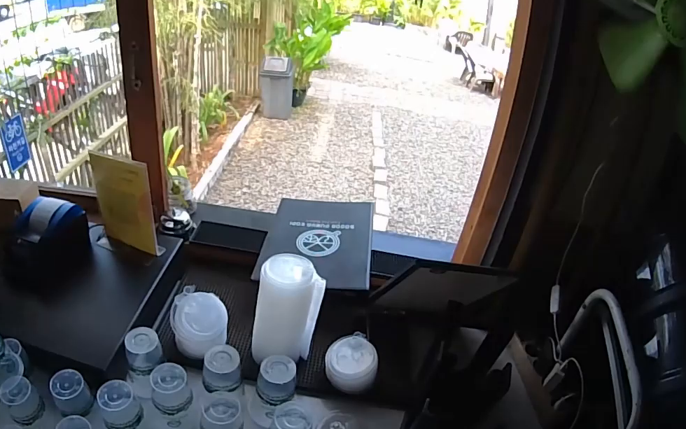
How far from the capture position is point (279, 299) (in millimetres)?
685

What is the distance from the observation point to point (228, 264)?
0.939 m

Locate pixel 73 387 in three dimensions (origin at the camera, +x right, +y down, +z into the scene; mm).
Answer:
(-391, 262, 513)

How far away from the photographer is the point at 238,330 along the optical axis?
2.615 ft

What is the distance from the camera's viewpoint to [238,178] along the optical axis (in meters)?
3.487

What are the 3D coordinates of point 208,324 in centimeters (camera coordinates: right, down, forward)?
(-22.9, 19.0, 70.0)

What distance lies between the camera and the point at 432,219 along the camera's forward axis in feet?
11.498

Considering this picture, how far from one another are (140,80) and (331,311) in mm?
620

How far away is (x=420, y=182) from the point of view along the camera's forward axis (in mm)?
3961

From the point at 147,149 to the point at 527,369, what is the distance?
96.5cm

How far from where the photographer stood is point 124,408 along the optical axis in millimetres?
527

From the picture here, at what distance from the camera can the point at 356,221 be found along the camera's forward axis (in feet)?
3.416

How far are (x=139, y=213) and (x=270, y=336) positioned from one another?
350 mm

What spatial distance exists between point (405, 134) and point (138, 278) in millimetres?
4291

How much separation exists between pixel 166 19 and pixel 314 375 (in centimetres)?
279.6

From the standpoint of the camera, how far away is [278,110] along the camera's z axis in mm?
4715

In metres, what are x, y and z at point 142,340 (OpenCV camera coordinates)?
(-0.324, 0.210, 0.634)

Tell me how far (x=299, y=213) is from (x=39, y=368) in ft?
2.299
